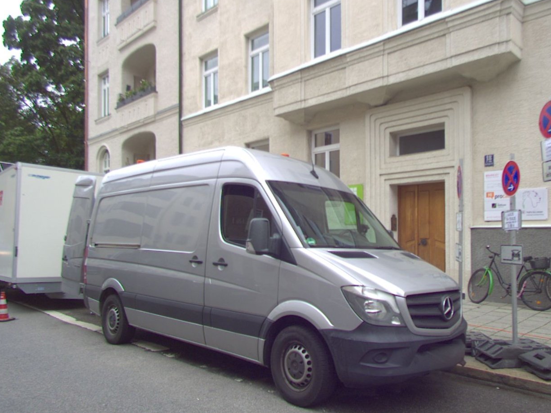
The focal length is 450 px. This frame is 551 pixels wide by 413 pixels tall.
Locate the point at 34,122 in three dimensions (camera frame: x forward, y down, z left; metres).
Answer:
(40.64, -6.89, 20.51)

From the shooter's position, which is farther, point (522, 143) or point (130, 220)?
point (522, 143)

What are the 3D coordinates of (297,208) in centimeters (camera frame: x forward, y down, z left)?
(431, 2, -21)

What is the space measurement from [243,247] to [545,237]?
6.49m

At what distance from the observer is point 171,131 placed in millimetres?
18819

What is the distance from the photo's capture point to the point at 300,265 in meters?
3.98

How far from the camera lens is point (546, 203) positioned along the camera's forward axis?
815cm

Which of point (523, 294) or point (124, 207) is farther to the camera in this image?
point (523, 294)

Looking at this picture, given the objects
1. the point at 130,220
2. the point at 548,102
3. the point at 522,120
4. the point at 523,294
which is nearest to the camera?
the point at 548,102

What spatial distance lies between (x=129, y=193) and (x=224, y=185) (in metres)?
2.22

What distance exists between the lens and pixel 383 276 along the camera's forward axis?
143 inches

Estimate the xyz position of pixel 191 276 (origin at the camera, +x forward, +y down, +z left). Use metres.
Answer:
(5.10, 0.76, 0.94)

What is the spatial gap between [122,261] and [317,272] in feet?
11.8

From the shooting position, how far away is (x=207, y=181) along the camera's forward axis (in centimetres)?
523

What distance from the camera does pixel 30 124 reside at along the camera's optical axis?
3760cm

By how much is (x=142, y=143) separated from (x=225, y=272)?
760 inches

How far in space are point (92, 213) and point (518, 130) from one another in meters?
8.02

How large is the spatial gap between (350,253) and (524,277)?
19.2 ft

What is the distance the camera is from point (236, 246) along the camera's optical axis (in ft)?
15.2

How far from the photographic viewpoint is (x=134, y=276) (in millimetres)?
6141

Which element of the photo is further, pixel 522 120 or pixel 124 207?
pixel 522 120

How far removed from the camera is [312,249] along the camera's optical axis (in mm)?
3937

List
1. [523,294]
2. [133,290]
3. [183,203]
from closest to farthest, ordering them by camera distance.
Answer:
1. [183,203]
2. [133,290]
3. [523,294]
